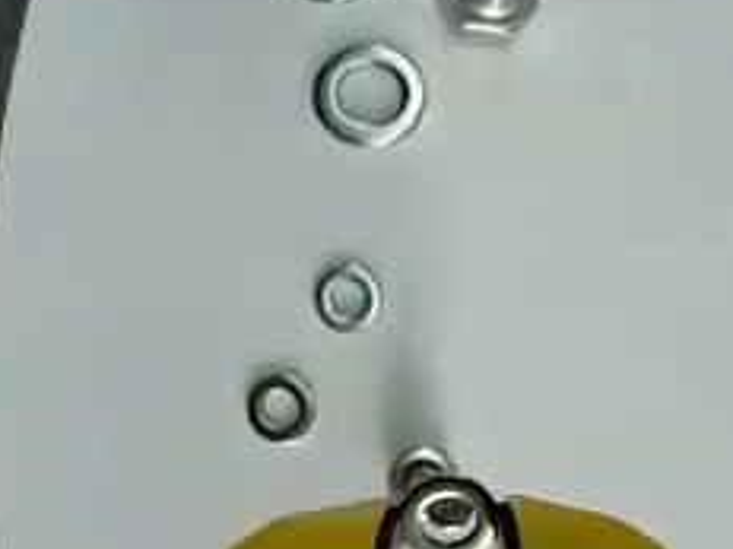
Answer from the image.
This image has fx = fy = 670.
Q1. How wide is the small silver washer near [376, 134], so I know how far to open the claw?
[1] 3.5 cm
[2] 1.7 cm
[3] 0.4 cm
[4] 0.8 cm
A1. [1]

Q2. What's the depth to the small silver washer near [376, 134]?
[1] 33.3 cm
[2] 21.1 cm
A2. [2]

